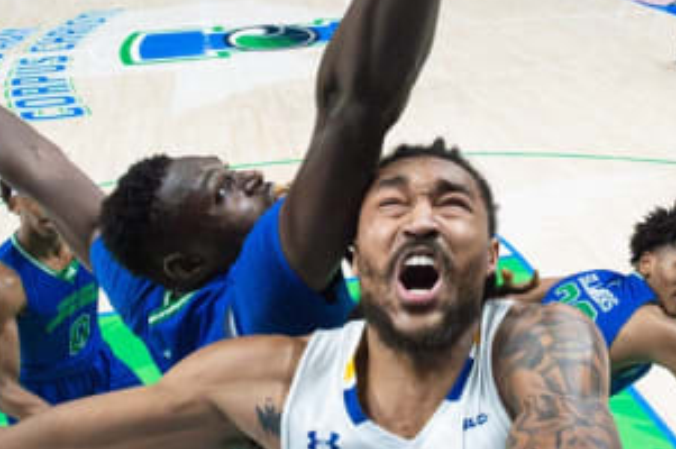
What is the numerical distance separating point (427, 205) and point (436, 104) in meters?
7.87

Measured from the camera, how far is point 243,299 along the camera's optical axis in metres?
1.70

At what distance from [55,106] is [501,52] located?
5479mm

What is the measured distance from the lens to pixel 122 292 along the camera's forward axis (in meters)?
2.27

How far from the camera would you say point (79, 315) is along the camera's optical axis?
3.27 metres

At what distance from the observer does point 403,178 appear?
149 cm

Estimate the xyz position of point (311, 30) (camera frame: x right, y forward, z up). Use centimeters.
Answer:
(-39, 1273, 276)

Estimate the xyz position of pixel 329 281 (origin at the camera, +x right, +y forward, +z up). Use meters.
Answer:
(-0.02, 1.65, -0.10)

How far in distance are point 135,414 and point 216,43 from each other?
11.1 meters

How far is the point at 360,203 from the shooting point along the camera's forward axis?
4.93 feet

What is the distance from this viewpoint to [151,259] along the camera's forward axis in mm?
1934

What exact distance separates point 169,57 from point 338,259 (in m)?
10.2

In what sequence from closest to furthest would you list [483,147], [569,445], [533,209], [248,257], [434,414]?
[569,445] → [434,414] → [248,257] → [533,209] → [483,147]

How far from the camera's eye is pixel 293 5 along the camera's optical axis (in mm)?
14710

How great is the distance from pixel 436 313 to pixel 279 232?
1.14 ft

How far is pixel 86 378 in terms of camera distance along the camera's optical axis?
334cm

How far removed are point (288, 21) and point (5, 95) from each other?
4920 millimetres

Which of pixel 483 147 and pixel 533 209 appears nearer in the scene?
pixel 533 209

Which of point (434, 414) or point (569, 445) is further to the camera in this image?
point (434, 414)

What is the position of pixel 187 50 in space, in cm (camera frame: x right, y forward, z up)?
(-197, 1173, 228)

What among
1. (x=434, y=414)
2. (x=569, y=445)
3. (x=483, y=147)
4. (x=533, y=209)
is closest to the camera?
(x=569, y=445)

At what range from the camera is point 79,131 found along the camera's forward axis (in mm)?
8450
